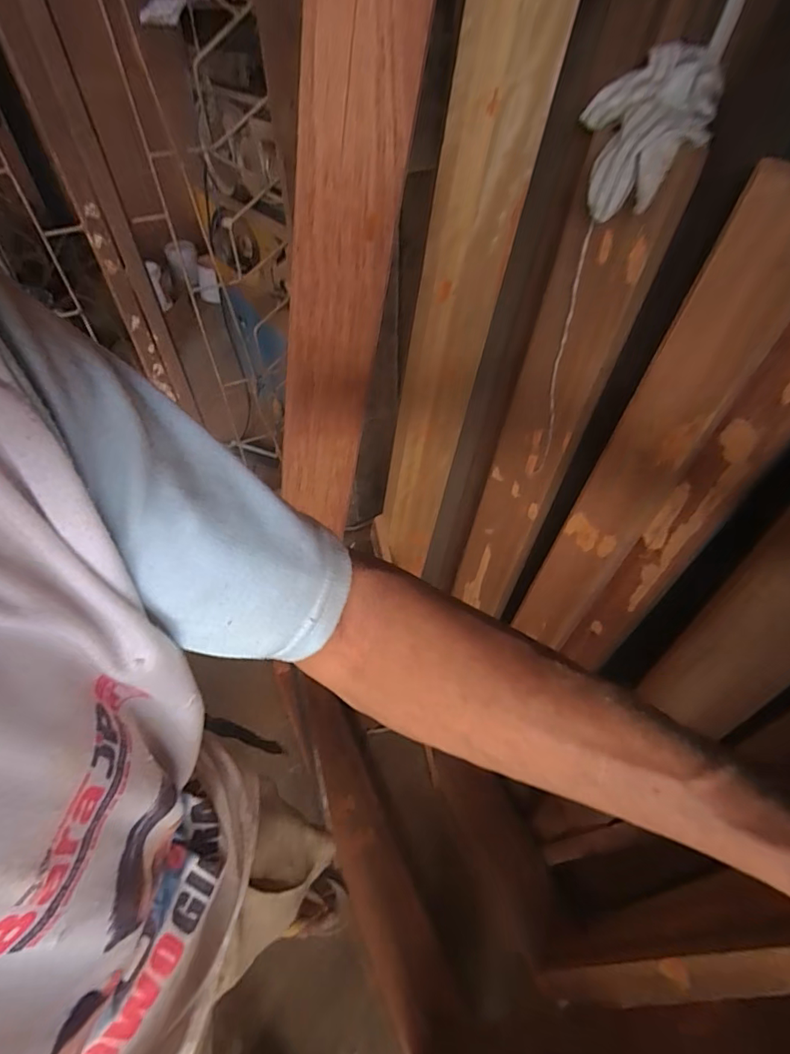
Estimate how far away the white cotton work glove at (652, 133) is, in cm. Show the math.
Edges: (720, 66), (588, 212)
Physical size ~ 23.4 cm
Apparent size = sqrt((720 - 588)**2 + (212 - 66)**2) = 197 px
Focal length ~ 480 px
Depth = focal length * physical size / apparent size = 480 * 23.4 / 197 = 57.0 cm
